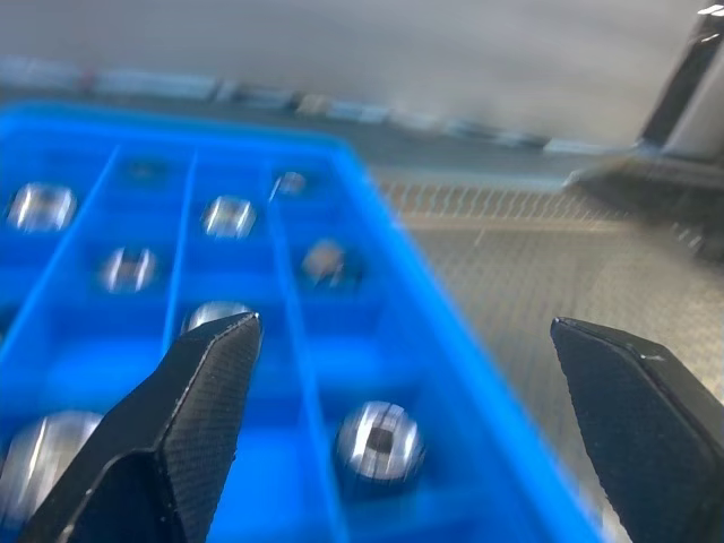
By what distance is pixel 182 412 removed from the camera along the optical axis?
0.214ft

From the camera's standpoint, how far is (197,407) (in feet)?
0.23

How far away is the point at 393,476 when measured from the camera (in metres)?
0.14

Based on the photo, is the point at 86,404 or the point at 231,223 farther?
the point at 231,223

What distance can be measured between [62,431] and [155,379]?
8.3 cm

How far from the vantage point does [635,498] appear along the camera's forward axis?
73 mm

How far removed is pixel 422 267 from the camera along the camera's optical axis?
0.22 meters

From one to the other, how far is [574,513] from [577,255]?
287 millimetres

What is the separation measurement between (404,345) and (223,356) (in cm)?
11.8

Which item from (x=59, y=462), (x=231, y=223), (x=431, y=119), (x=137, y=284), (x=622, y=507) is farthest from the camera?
(x=431, y=119)

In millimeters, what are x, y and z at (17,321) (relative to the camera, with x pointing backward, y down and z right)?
(-147, 15, -115)

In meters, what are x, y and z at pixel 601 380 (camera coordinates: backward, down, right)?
(-0.084, 0.020, 0.046)

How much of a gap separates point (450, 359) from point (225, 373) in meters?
0.10

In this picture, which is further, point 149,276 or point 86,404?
point 149,276

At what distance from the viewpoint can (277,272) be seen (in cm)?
21.8

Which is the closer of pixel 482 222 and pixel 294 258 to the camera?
pixel 294 258

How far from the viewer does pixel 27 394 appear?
0.454 ft

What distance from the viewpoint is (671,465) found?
6.6 cm

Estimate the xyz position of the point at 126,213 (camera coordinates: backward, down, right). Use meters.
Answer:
(-0.237, -0.035, -0.126)

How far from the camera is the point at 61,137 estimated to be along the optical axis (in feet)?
0.90

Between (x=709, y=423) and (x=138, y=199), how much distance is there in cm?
26.3

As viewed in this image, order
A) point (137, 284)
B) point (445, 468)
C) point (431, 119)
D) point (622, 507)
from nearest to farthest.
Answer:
point (622, 507) < point (445, 468) < point (137, 284) < point (431, 119)

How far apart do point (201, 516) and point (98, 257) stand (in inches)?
6.61
